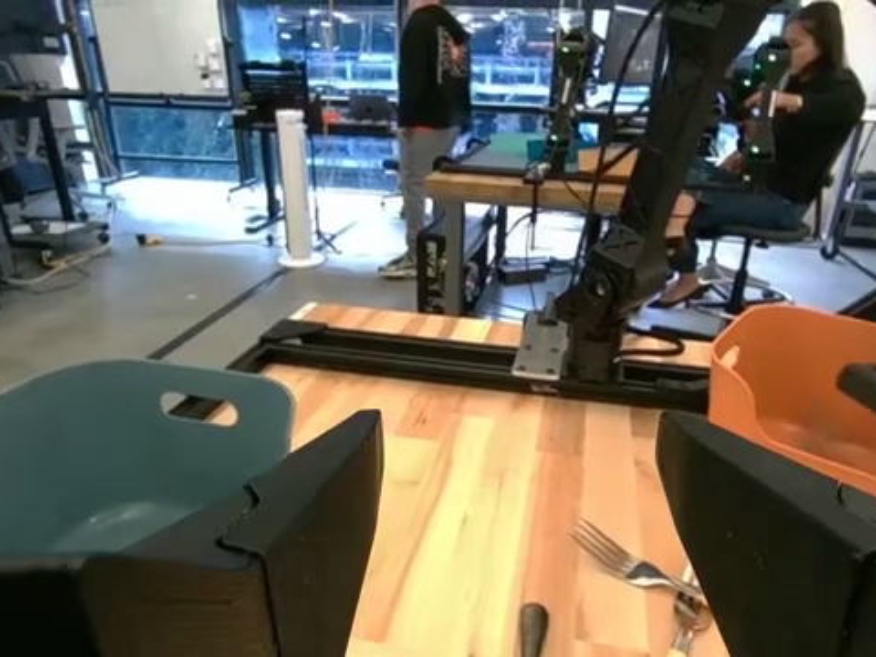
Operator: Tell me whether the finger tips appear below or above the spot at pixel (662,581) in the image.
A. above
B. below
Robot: A.
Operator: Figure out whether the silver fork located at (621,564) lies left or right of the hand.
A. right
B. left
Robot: A.
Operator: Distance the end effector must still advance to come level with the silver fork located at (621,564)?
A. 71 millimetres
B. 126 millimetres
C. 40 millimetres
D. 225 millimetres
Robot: D.
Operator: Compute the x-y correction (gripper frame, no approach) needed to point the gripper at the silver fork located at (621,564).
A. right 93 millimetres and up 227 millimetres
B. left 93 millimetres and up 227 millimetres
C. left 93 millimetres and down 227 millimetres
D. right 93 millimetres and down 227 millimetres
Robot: D.
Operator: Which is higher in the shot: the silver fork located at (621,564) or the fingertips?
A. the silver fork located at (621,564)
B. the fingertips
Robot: B.
